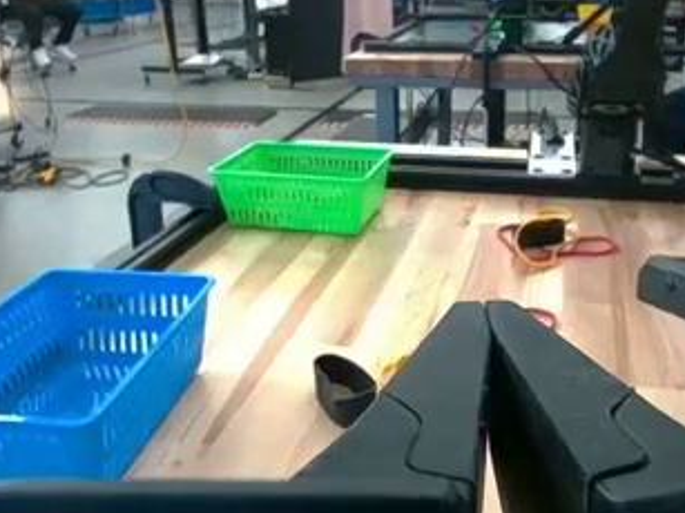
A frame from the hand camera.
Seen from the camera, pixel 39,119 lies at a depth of 4800 mm.
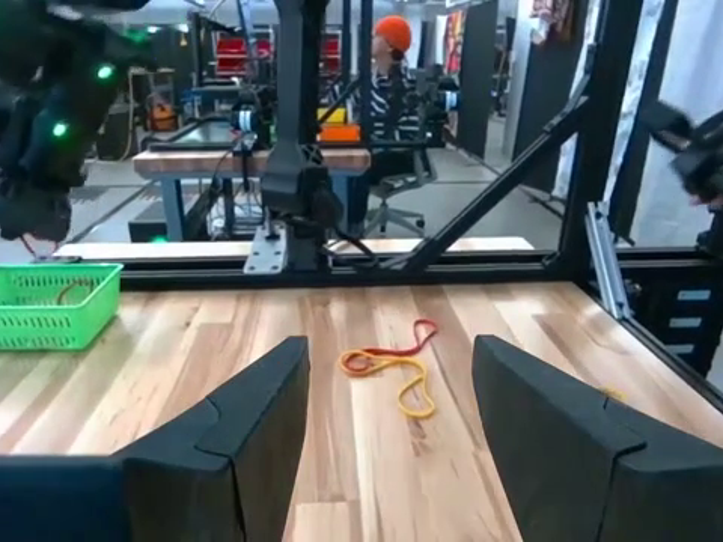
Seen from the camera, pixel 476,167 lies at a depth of 4834 mm.
